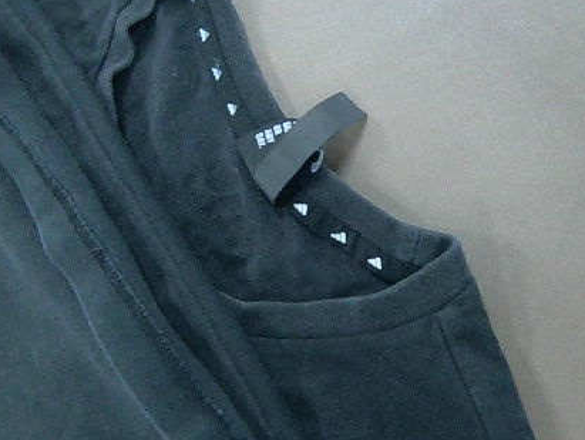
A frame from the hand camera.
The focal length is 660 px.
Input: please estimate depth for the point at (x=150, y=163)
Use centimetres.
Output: It's about 30.3 centimetres away.
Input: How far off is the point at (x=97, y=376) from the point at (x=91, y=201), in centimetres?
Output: 7.6 centimetres
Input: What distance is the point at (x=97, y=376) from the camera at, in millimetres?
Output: Estimated at 291 millimetres.
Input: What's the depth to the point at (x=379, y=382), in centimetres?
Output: It's roughly 24.6 centimetres from the lens.
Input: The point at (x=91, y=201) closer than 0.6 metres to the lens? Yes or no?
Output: yes
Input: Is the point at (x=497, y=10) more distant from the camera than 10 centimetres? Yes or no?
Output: yes
